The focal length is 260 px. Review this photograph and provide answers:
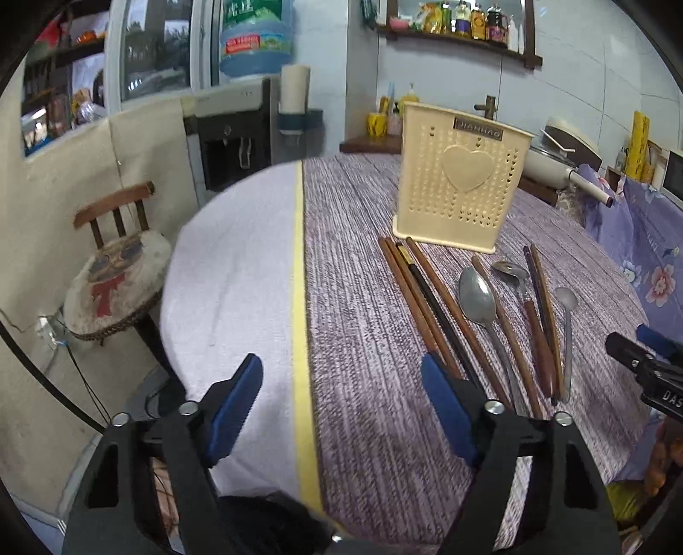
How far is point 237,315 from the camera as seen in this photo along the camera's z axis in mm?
198

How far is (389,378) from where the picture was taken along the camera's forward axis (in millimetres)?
160

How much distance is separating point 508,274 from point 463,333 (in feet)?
0.403

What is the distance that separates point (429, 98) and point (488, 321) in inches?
48.16

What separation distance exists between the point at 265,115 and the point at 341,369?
2.584 feet

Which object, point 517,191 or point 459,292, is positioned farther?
point 517,191

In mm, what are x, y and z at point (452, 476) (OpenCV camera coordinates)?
(61, 105, 108)

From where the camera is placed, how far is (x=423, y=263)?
25.5 cm

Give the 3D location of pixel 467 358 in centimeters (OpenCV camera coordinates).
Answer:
(9.1, 5.2, 16.9)

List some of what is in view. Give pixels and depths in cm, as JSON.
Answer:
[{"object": "cream perforated utensil holder", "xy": [462, 188], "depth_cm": 24.1}, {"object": "chopsticks", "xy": [421, 299], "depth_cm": 21.4}]

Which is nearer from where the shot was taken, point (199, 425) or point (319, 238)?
point (199, 425)

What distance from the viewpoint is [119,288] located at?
365 millimetres

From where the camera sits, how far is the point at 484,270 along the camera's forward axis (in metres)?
0.258

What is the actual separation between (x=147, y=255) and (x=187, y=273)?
1.110 feet

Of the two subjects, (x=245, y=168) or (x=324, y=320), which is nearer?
(x=324, y=320)

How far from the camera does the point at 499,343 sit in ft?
0.580

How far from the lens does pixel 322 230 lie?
0.303 metres

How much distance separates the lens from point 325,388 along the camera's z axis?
0.506 feet
